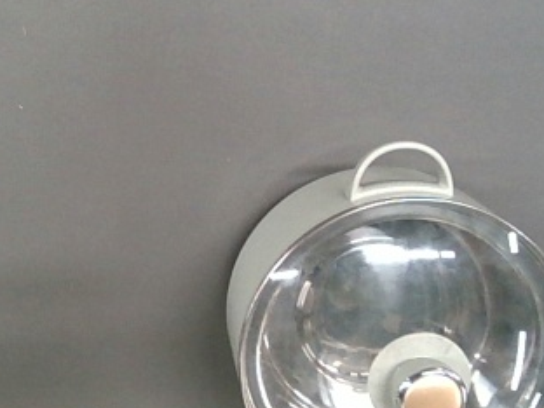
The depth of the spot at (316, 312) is 0.589 metres.
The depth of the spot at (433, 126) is 0.595 metres.
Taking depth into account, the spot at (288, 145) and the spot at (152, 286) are 0.173 metres apart.
